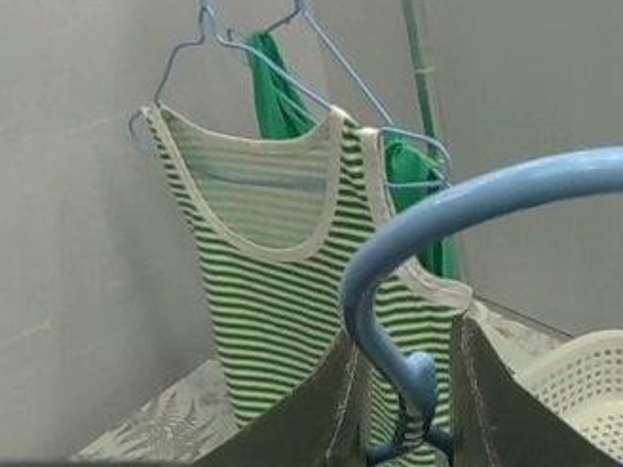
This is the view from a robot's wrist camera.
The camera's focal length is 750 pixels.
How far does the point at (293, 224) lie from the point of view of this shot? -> About 610 millimetres.
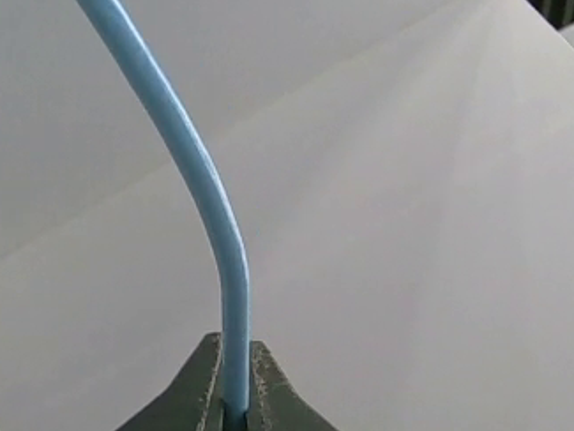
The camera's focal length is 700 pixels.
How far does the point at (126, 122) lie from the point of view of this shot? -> About 915 millimetres.
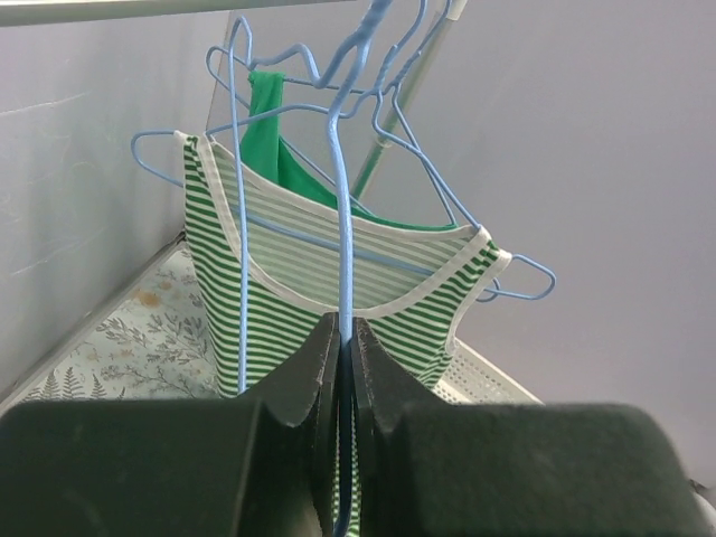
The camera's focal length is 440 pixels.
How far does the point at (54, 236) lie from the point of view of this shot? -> About 503 millimetres.
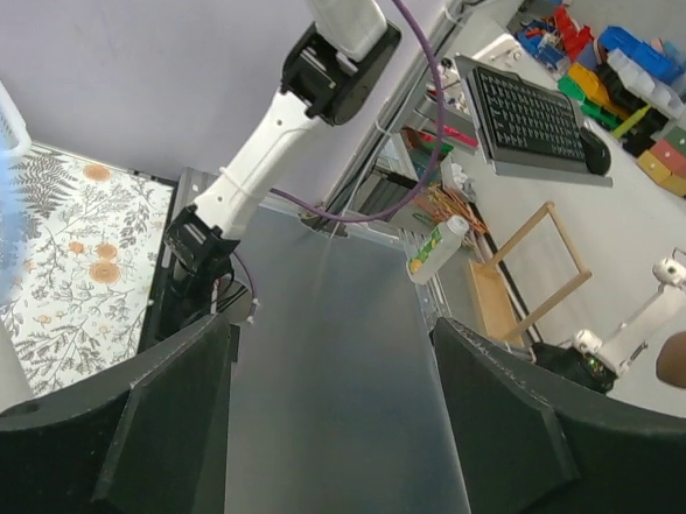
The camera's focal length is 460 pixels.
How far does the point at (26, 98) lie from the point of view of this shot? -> About 728 millimetres.
